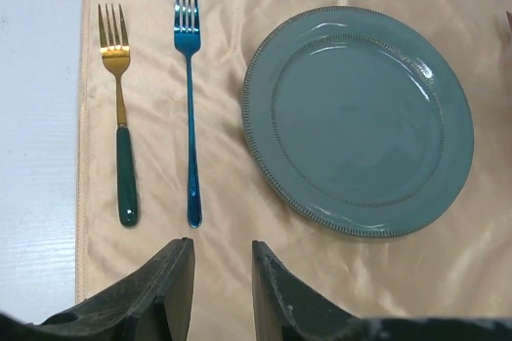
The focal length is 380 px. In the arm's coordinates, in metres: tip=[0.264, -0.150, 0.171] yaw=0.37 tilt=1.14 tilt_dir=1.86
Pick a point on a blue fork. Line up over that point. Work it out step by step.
Blue fork: pixel (191, 112)
Where the gripper would land: (194, 272)
Offset right in the picture: about -0.008 m
Offset up in the picture: about 0.133 m
Picture right, in the arm's axes = (cos(yaw), sin(yaw)) = (cos(0.37), sin(0.37)) = (0.932, 0.362)
Picture up, in the arm's axes = (-sin(yaw), cos(yaw)) = (-0.362, 0.932)
Move = offset right * picture right + offset up * picture up = -0.008 * (0.932, 0.362) + 0.133 * (-0.362, 0.932) = (-0.056, 0.121) m
Target = tip + move = (0.264, -0.150) + (-0.056, 0.121) = (0.208, -0.029) m
Distance to move = sqrt((-0.056)^2 + 0.121^2) = 0.133 m
Lined up before the move (within 0.02 m)? 0.133 >= 0.02, so no
